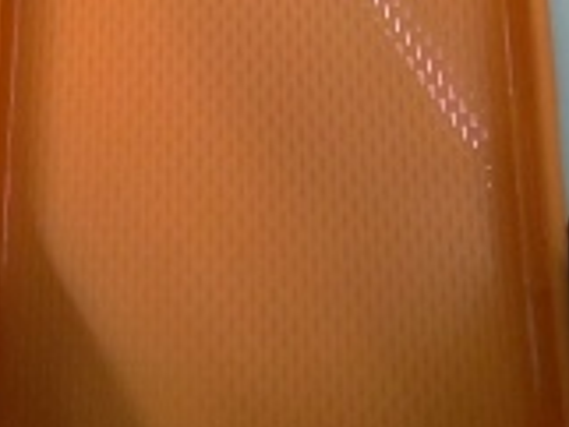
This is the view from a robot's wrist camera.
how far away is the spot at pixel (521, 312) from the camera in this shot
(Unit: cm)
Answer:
Close to 8.9 centimetres.
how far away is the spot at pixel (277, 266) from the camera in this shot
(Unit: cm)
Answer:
The spot at pixel (277, 266) sits about 8.7 centimetres away.
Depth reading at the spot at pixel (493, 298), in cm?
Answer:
Somewhere near 8.9 centimetres.
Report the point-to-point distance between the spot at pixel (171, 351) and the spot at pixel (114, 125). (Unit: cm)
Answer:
Roughly 2.7 centimetres.
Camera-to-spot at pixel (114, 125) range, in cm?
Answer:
Close to 8.9 centimetres.
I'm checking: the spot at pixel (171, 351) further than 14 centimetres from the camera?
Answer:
no
